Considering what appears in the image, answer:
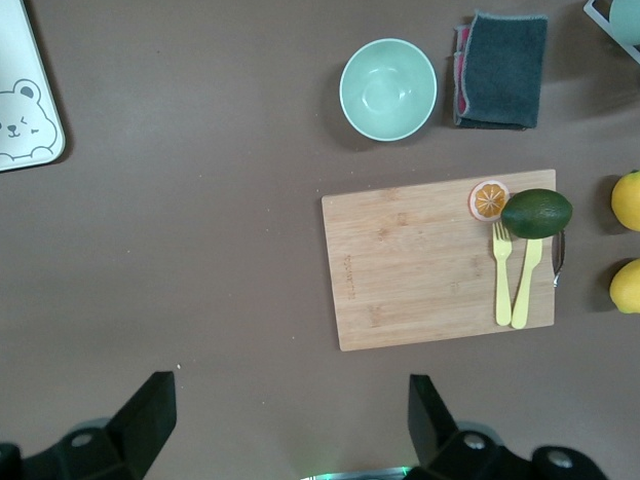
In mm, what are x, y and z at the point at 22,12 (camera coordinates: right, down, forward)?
(-386, -294, 514)

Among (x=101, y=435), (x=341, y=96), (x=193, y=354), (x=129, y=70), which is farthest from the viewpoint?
(x=193, y=354)

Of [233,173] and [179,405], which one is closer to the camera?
[233,173]

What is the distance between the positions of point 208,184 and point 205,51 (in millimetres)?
178

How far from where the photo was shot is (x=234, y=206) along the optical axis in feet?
1.890

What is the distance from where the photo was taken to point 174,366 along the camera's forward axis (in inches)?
24.81

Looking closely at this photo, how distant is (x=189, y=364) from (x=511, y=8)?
691 millimetres

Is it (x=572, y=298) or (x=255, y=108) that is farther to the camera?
(x=572, y=298)

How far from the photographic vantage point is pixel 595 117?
549 millimetres

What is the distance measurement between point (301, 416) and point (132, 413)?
22.88 inches

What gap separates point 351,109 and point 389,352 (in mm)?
369

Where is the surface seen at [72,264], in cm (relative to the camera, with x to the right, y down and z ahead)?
(-37.2, 3.7, 59.5)

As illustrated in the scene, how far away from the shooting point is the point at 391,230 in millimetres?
570

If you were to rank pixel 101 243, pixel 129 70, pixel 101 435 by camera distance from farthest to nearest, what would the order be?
pixel 101 243
pixel 129 70
pixel 101 435

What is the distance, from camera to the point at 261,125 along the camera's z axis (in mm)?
552

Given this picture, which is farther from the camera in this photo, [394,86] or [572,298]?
[572,298]

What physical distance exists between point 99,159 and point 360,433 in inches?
23.01

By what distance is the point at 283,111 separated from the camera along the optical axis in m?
0.548

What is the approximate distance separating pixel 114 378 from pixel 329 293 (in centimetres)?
37.2

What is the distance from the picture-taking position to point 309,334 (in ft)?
2.029

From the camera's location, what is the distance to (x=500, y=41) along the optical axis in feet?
1.688

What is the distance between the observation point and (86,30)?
52.6 centimetres

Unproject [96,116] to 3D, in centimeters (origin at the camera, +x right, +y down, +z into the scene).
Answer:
(-31.1, -17.1, 54.9)
